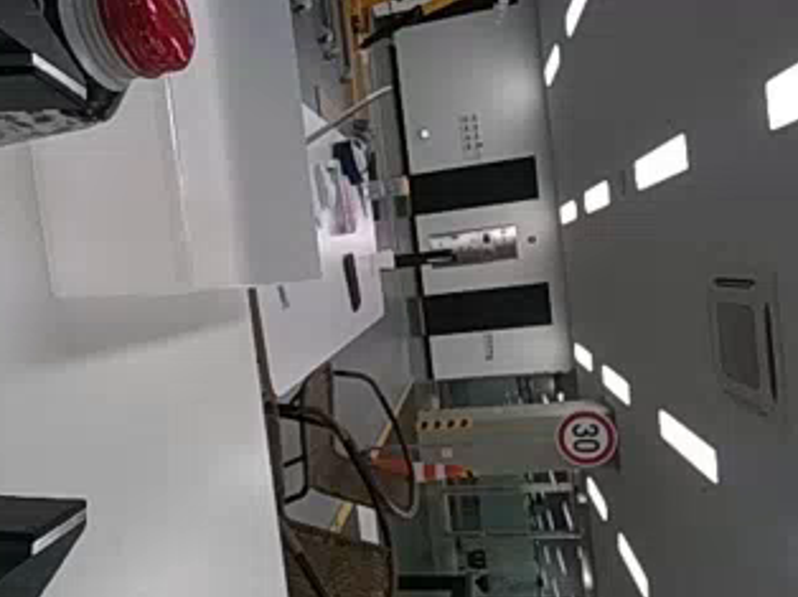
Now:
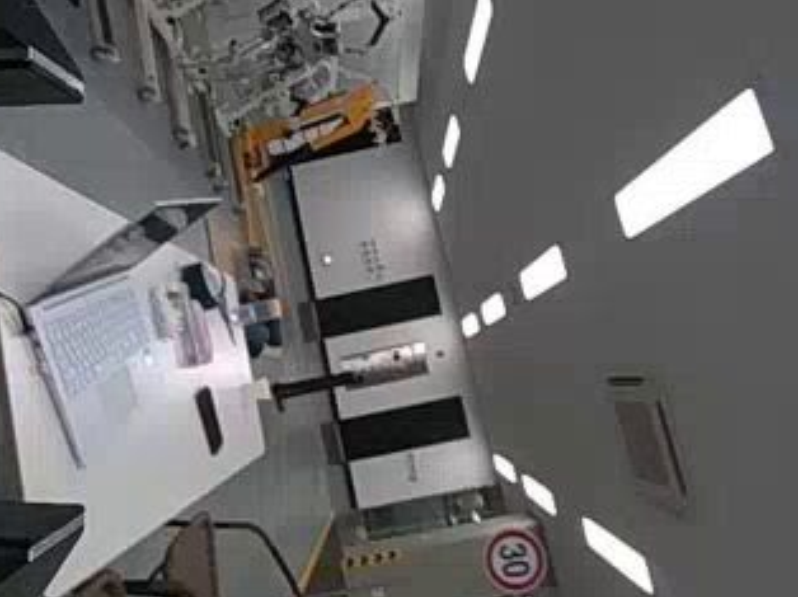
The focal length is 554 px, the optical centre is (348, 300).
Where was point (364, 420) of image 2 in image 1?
[446, 298]
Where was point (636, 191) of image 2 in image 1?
[792, 78]
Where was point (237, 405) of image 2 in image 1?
[368, 271]
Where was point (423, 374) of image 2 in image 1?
[511, 258]
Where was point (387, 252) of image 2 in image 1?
[488, 129]
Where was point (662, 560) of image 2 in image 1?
[734, 456]
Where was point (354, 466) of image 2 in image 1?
[434, 340]
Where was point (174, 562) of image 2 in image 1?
[309, 394]
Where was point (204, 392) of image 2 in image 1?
[349, 258]
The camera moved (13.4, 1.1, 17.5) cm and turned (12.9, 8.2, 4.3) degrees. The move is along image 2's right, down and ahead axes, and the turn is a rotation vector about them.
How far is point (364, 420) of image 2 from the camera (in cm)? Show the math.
Same point in image 1: (446, 298)
Lens distortion: small
With the camera's turn undone = (446, 298) rotated by (-12.9, -8.2, -4.3) degrees = (371, 419)
Parallax in x = 371 - 364 = 7 px, too small to triangulate
Depth ≈ 810.9 cm
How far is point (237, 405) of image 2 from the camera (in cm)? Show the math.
Same point in image 1: (368, 271)
Lens distortion: small
With the camera's turn undone = (368, 271) rotated by (-12.9, -8.2, -4.3) degrees = (290, 399)
Parallax in x = 290 - 237 = 53 px
Pixels from centre = 290 - 348 = -58 px
Depth = (focal length × move right - pixels from centre × move ahead) / parallax = (554 × 13.4 - (-58) × 17.5) / 53 = (7423.6 - (-1015)) / 53 = 8438.6 / 53 = 159.2 cm
